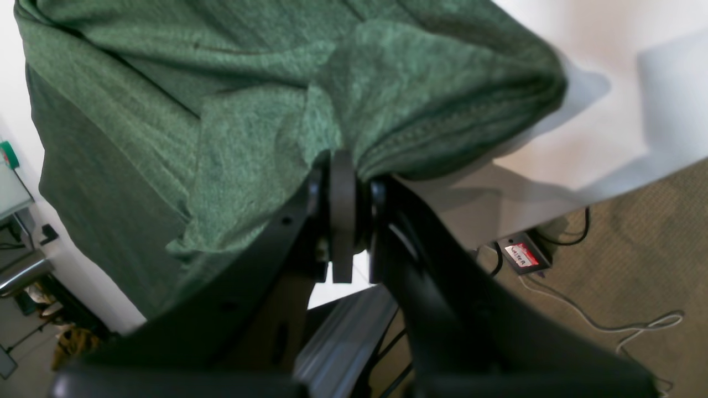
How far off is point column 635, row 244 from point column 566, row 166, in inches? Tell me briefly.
About 34.1 in apart.
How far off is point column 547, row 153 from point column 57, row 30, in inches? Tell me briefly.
About 12.1 in apart.
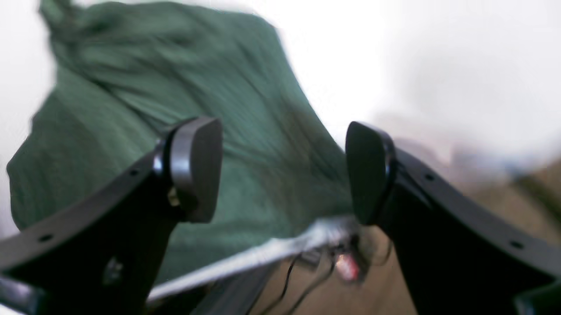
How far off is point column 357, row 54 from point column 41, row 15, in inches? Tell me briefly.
About 16.0 in apart.
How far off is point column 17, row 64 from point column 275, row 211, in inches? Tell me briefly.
About 18.0 in apart.
